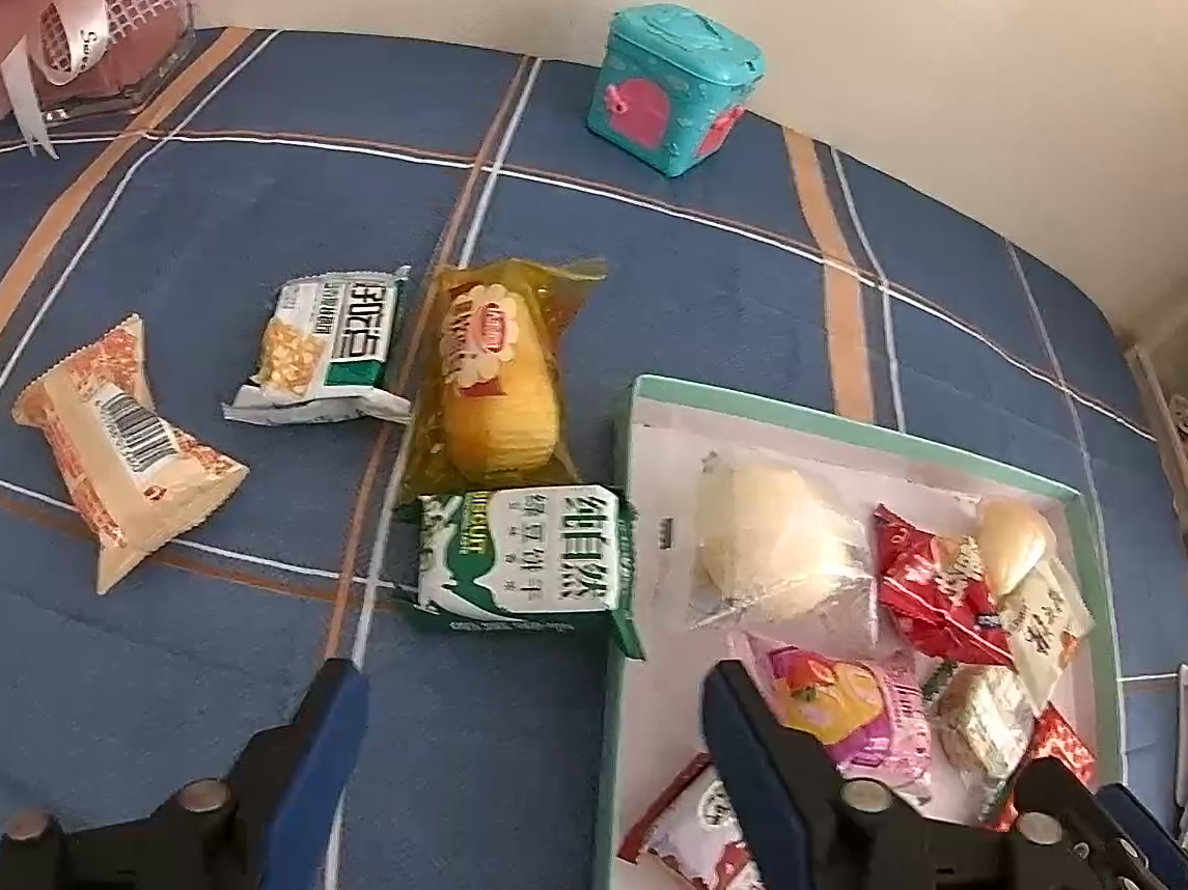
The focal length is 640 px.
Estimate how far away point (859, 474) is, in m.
0.265
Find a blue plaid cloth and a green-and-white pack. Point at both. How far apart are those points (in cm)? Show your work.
Blue plaid cloth: pixel (12, 677), depth: about 16.9 cm
Green-and-white pack: pixel (521, 562), depth: about 18.6 cm
Difference across the image: about 19.1 cm
Depth difference = 18.6 - 16.9 = 1.7 cm
Distance = sqrt(difference across the image^2 + depth difference^2) = sqrt(19.1^2 + 1.7^2) = 19.2 cm
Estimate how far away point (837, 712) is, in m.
0.165
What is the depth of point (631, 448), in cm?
21.6
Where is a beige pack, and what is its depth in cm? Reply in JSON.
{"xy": [128, 447], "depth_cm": 17.6}
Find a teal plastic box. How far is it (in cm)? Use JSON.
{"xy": [672, 85], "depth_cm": 27.9}
